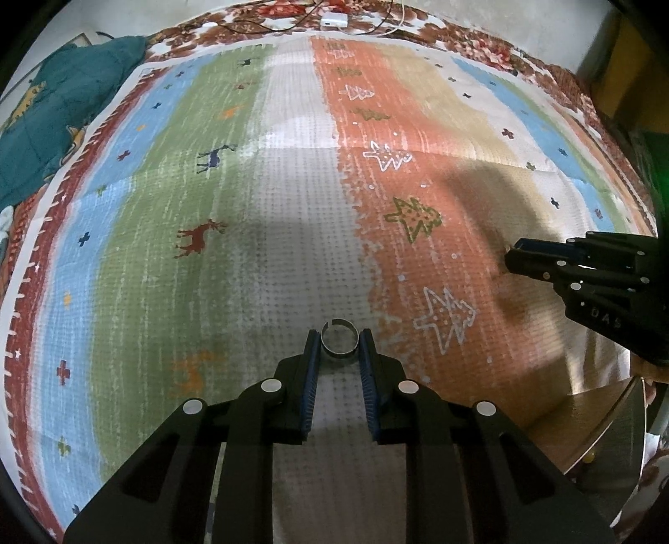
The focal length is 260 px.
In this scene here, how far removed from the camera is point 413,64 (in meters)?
0.32

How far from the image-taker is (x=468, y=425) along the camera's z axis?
0.06 m

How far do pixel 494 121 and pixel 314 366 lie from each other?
371 millimetres

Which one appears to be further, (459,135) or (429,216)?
(459,135)

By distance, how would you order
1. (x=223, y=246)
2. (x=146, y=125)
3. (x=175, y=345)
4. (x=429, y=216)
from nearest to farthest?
(x=175, y=345)
(x=223, y=246)
(x=429, y=216)
(x=146, y=125)

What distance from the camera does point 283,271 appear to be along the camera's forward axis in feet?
0.46

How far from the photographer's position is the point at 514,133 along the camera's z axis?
253 millimetres

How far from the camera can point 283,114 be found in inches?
8.16

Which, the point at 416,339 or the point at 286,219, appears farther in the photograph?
the point at 286,219

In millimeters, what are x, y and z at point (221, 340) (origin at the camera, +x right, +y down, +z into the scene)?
(-60, 33, 120)

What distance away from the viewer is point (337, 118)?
209mm

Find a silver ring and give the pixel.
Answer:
[339,339]

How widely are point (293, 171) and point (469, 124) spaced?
230mm

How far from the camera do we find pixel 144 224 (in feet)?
0.48

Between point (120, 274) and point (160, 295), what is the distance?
0.04m

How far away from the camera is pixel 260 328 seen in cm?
12.5

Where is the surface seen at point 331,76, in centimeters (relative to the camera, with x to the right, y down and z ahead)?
(-1.0, -25.9, 26.0)

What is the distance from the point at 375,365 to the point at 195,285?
108 millimetres
